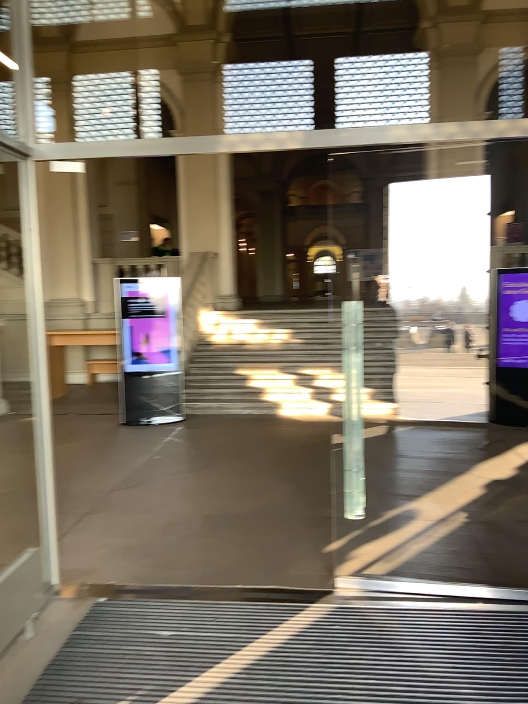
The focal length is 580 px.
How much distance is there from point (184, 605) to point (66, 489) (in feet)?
6.77

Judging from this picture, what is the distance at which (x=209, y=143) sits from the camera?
9.81 ft

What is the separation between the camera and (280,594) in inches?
120

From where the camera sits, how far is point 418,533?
3742 mm

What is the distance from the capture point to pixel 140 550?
3596mm

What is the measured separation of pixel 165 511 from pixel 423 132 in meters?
3.03

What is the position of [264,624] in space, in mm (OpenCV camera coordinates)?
(5, 1328, 2773)

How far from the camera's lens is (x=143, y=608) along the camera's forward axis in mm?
2945

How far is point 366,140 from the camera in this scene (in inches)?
107

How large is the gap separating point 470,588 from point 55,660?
2034mm

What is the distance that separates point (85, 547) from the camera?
11.9ft

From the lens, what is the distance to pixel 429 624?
2.74 m

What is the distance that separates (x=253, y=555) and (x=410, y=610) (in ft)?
3.29

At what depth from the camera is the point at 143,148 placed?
298cm

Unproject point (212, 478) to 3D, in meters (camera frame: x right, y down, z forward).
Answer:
(-0.44, 1.14, 4.98)

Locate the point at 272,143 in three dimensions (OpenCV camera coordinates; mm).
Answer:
(47, -1013, 2943)

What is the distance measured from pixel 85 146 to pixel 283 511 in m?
2.74
